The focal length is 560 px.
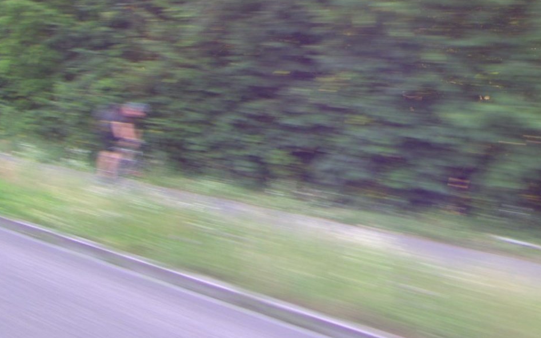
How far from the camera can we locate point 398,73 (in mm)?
10503

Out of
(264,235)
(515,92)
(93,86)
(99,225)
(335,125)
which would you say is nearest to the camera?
(264,235)

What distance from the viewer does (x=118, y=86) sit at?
14.5 m

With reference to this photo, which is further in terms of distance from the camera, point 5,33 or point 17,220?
point 5,33

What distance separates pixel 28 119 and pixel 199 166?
8.13 metres

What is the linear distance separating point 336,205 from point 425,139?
260 cm

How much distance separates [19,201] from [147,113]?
6.44 m

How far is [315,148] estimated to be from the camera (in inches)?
482

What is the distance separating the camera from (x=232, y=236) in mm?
7062

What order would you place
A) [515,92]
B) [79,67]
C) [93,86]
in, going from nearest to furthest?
[515,92] → [93,86] → [79,67]

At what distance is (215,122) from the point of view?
1336 cm

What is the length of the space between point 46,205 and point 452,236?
615 cm

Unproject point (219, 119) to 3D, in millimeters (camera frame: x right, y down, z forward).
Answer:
(-1145, -1113, 13269)

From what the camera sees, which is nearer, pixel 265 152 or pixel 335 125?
pixel 335 125

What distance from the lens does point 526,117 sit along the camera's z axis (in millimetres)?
8470

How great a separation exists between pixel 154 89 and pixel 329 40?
489 centimetres

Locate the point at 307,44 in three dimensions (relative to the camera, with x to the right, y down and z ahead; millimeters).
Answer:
(881, -2763, 12982)

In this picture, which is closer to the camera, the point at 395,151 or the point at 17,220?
the point at 17,220

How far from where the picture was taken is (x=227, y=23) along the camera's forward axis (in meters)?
14.2

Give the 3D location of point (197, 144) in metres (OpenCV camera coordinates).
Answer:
(-1.65, -0.55, 13.53)

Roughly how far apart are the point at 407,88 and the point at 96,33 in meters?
9.48

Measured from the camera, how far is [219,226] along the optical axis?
743 cm

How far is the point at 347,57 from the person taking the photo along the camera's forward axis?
1090 cm
